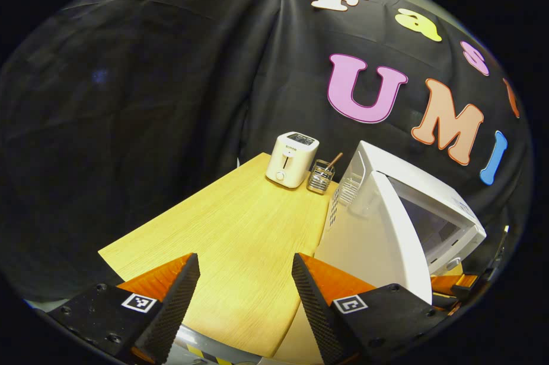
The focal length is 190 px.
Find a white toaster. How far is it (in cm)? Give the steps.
Location: (290, 159)
Endpoints: (272, 152), (309, 166)
Span in pixels = √((309 − 272)² + (166 − 152)²) = 40 px
Real span ≈ 13.1 cm
Depth = focal length × real span ÷ span in pixels = 190 × 13.1 ÷ 40 = 62.2 cm
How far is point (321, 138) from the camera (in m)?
0.77
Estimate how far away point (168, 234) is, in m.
0.34
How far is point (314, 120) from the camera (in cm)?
75.1
